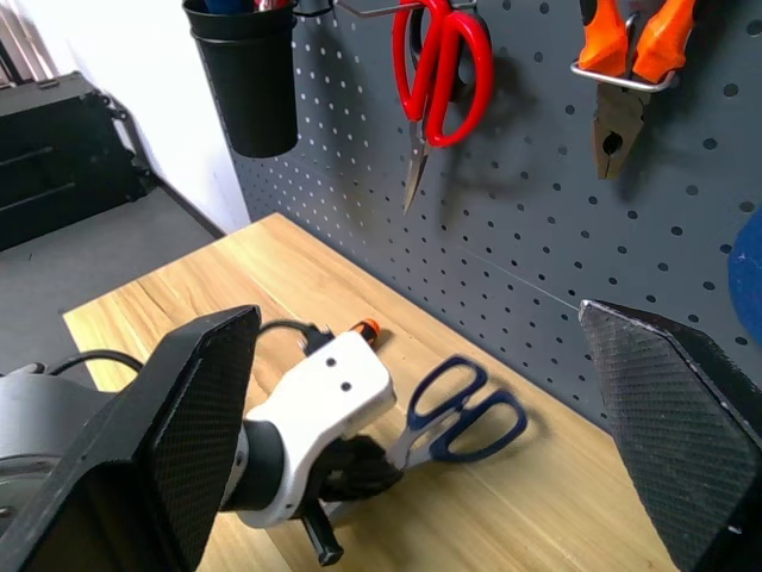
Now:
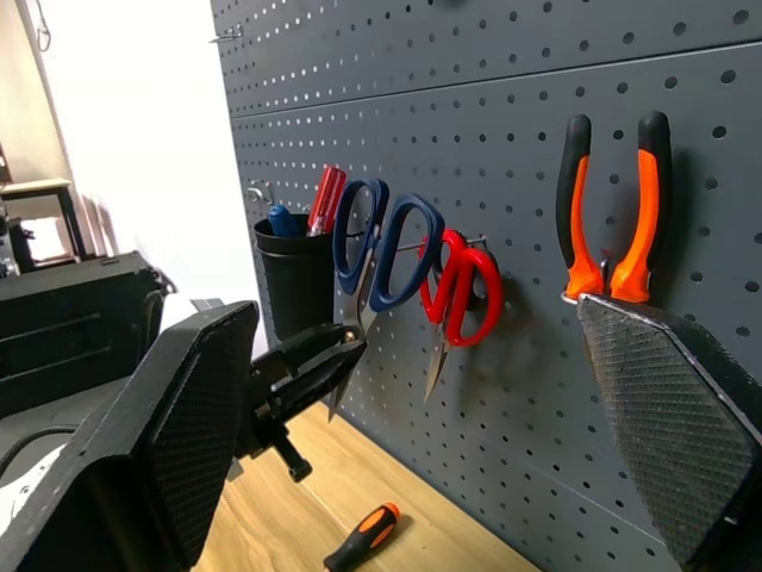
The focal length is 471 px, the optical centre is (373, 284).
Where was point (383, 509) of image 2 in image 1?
[363, 325]
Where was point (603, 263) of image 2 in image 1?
[629, 21]
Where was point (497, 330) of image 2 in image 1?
[485, 127]
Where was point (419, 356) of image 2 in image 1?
[397, 165]
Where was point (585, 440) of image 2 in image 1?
[576, 246]
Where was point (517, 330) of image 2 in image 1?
[510, 125]
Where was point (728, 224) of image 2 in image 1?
out of view
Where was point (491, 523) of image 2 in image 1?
[470, 333]
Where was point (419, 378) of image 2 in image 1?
[397, 191]
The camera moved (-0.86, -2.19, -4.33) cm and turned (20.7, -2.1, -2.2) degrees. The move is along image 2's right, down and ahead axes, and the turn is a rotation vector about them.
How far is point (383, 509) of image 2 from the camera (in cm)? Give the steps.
Match in image 1: (363, 325)
Lens distortion: small
Corrected for the turn = (363, 325) rotated by (-20.7, 2.1, 2.2) degrees = (375, 510)
Disparity in x = 375 - 383 = -8 px, too small to triangulate
Estimated depth ≈ 46.0 cm
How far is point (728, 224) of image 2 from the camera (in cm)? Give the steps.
Match in image 1: out of view, so can't triangulate
Estimated depth ≈ 23.2 cm
